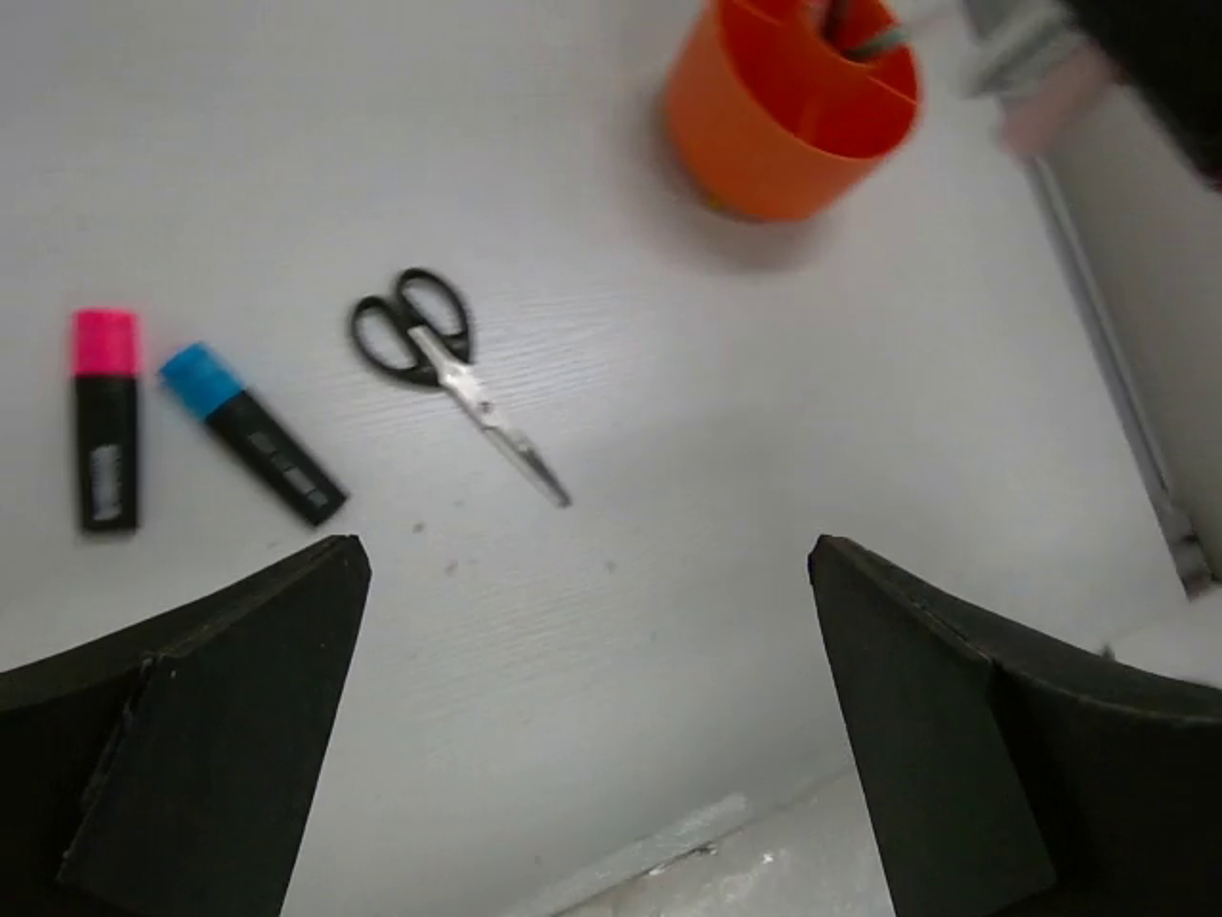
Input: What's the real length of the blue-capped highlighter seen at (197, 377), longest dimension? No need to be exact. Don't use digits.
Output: ten centimetres
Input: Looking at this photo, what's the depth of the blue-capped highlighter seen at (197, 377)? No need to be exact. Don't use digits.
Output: thirty-five centimetres
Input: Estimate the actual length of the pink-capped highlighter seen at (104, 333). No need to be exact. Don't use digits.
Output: ten centimetres
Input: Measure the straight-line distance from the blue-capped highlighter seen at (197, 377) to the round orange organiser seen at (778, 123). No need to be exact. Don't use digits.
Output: thirty-five centimetres
